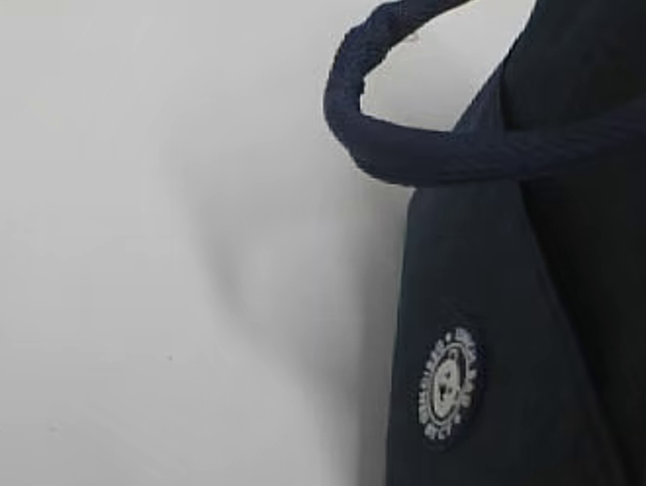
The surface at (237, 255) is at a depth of 36 cm.
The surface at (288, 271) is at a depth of 36 cm.
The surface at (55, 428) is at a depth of 32 cm.
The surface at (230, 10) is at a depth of 43 cm.
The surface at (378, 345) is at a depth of 35 cm.
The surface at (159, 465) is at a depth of 32 cm.
